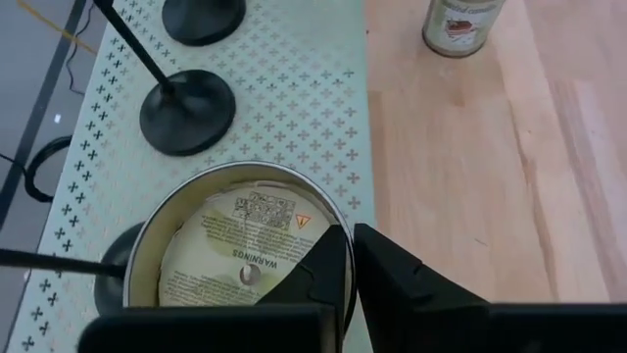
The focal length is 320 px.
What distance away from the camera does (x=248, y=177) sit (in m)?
0.133

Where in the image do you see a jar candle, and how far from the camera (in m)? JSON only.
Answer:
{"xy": [236, 256], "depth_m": 0.128}

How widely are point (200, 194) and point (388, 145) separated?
0.262 metres

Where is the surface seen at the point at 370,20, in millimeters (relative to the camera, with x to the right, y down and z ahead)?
(73, -213, 421)

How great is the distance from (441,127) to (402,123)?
44mm

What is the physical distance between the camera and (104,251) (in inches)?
7.78

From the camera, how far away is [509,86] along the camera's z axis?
367 millimetres

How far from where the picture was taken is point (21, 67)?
1.621m

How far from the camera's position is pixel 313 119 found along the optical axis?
21.8 centimetres

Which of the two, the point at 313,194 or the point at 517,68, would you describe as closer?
the point at 313,194

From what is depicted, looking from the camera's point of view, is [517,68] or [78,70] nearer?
[517,68]

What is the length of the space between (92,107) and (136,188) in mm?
83

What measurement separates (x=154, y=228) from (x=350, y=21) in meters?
0.208

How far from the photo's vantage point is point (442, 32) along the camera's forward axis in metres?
0.365

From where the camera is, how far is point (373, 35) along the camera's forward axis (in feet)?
1.350

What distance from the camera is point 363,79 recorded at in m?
0.226

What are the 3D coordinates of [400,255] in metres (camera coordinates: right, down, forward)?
(0.021, 0.019, 0.079)
